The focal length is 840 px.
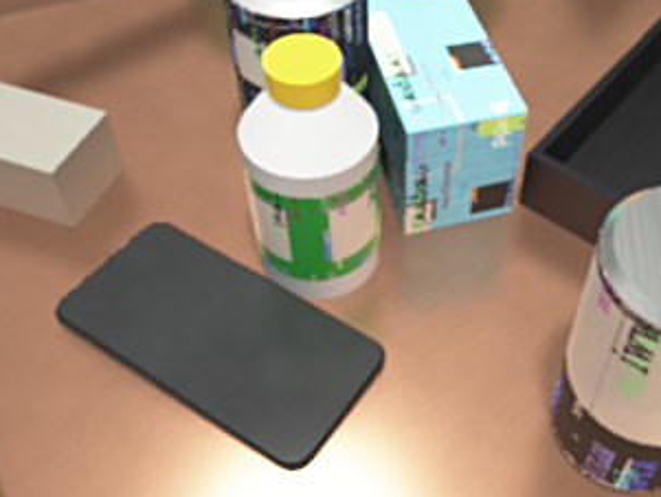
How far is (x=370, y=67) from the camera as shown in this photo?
416 mm

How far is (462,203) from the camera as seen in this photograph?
0.422 meters

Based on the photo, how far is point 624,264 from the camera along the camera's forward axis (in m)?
0.263

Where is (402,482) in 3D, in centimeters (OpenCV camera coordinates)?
(3.0, 9.6, 35.2)

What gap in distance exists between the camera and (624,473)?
327 mm

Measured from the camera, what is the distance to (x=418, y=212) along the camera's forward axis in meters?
0.420

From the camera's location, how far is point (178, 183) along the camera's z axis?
0.463 m

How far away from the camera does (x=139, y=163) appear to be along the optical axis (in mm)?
474

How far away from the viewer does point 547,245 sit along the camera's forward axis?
0.423m

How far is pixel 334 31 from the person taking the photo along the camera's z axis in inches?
14.56
